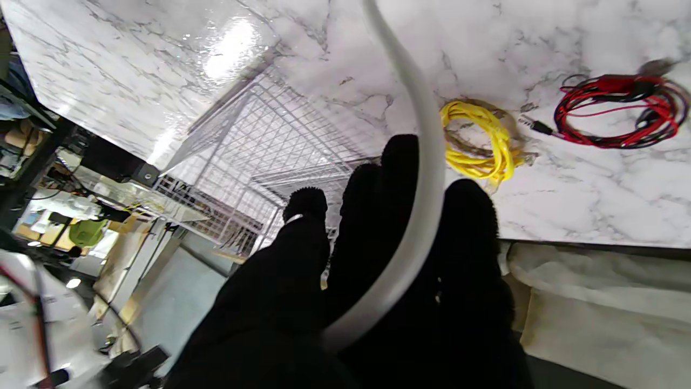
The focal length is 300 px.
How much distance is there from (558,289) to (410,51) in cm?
67.1

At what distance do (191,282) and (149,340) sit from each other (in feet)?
1.444

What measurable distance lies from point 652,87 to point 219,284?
6.070 ft

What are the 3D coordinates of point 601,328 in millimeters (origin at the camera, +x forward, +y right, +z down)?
(570, 514, 238)

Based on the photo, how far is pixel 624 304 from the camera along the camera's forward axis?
22.28 inches

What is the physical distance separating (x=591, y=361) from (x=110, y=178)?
5.167 ft

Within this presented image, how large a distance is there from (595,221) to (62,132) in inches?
58.76

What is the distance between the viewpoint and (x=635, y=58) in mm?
184

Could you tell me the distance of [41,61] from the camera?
51.1 centimetres

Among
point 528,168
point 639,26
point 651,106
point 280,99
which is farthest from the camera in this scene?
point 280,99

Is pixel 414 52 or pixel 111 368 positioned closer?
pixel 414 52

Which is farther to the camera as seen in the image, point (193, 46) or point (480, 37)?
point (193, 46)

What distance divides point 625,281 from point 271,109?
74.8cm

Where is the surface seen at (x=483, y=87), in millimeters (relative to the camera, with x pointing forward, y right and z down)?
(244, 120, -99)

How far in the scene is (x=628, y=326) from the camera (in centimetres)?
54.5

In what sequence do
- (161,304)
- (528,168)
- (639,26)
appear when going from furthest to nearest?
(161,304), (528,168), (639,26)

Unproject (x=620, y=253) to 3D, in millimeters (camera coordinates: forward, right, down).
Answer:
(619, 598, 98)

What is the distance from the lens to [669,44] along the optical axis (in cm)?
16.9

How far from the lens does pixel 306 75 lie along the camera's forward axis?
30.7 centimetres

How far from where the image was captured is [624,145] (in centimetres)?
23.4

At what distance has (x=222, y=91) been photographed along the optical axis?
1.288 feet

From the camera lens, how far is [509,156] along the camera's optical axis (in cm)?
27.1

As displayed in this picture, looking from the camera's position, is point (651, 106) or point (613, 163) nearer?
point (651, 106)
